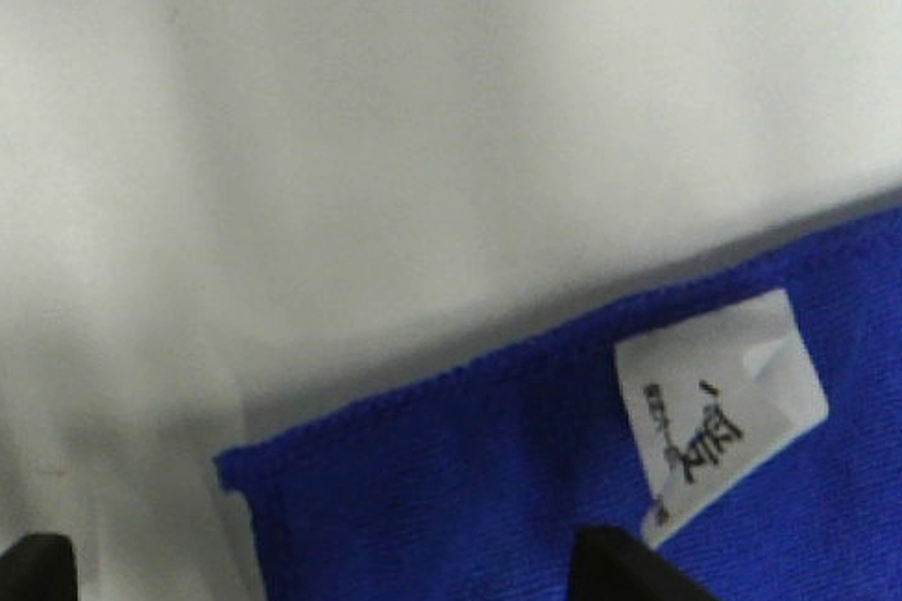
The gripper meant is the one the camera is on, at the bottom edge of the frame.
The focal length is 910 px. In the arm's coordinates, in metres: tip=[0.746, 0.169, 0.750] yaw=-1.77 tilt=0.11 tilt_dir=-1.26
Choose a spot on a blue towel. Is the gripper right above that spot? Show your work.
Blue towel: at (420, 513)
Going straight down, the gripper lands at: (308, 540)
Gap right in the image ~ 0.017 m
Gap up in the image ~ 0.003 m
Image right, in the arm's axes = (cos(yaw), sin(yaw)) = (cos(-1.77), sin(-1.77)) = (-0.198, -0.980)
Image up, in the arm's axes = (-sin(yaw), cos(yaw)) = (0.980, -0.198)
Move = gap right * image right + gap up * image up = 0.017 * (-0.198, -0.980) + 0.003 * (0.980, -0.198) = (0.000, -0.017) m
New position = tip + move = (0.746, 0.169) + (0.000, -0.017) = (0.746, 0.152) m
Distance to move = sqrt(0.000**2 + (-0.017)**2) = 0.017 m
Lined up (within 0.02 m)? 0.017 < 0.02, so yes
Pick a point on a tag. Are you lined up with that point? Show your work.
Tag: at (719, 387)
Going straight down, the gripper lands at: (308, 540)
Gap right in the image ~ 0.053 m
Gap up in the image ~ 0.028 m
Image right, in the arm's axes = (cos(yaw), sin(yaw)) = (cos(-1.77), sin(-1.77)) = (-0.198, -0.980)
Image up, in the arm's axes = (-sin(yaw), cos(yaw)) = (0.980, -0.198)
Move = gap right * image right + gap up * image up = 0.053 * (-0.198, -0.980) + 0.028 * (0.980, -0.198) = (0.017, -0.057) m
New position = tip + move = (0.746, 0.169) + (0.017, -0.057) = (0.763, 0.112) m
Distance to move = sqrt(0.017**2 + (-0.057)**2) = 0.059 m
Lined up (within 0.02 m)? 0.059 >= 0.02, so no
